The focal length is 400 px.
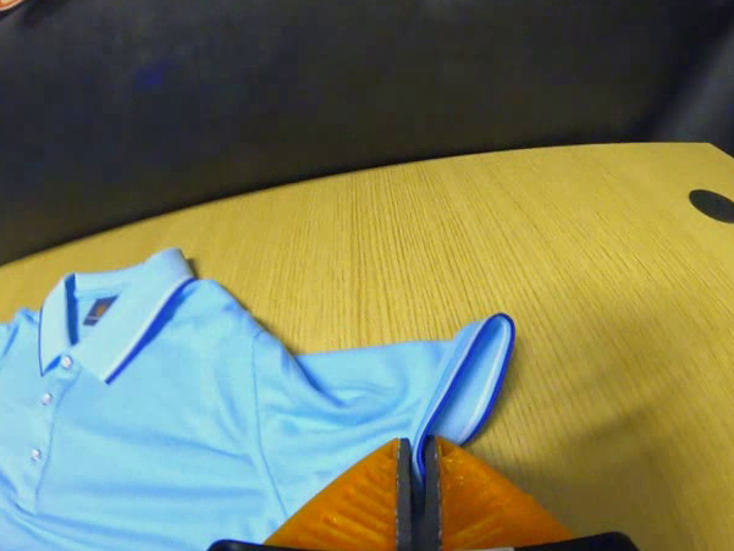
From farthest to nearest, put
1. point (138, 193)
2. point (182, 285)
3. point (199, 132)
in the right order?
1. point (138, 193)
2. point (199, 132)
3. point (182, 285)

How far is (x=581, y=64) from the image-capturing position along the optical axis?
27.4 centimetres

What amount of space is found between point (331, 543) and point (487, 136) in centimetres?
36.2

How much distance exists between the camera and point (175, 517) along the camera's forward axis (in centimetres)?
13.0

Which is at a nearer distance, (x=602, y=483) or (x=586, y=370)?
(x=602, y=483)

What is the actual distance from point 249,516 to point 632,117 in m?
0.499

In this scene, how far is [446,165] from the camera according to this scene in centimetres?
32.7

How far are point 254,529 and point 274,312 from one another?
0.137 metres

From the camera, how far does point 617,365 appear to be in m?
0.152

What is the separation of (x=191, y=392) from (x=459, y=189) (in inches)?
9.68

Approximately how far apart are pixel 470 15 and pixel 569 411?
0.321 m

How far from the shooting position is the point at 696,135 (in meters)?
0.342

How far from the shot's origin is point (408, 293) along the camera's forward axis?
0.217 m

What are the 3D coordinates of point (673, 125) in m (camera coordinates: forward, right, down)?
(0.335, 0.368, -0.216)

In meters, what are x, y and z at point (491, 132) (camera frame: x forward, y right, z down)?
(0.329, 0.113, -0.153)

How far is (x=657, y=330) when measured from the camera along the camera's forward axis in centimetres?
16.0

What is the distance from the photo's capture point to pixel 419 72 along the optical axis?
0.280m

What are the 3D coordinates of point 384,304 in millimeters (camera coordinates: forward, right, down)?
(213, 9, 18)

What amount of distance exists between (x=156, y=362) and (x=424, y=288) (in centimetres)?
17.1

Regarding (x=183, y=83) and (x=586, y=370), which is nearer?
(x=586, y=370)

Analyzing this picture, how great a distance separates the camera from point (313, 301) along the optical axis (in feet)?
0.739

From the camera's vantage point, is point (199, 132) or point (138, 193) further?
point (138, 193)

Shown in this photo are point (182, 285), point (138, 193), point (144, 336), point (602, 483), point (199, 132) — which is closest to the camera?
point (602, 483)
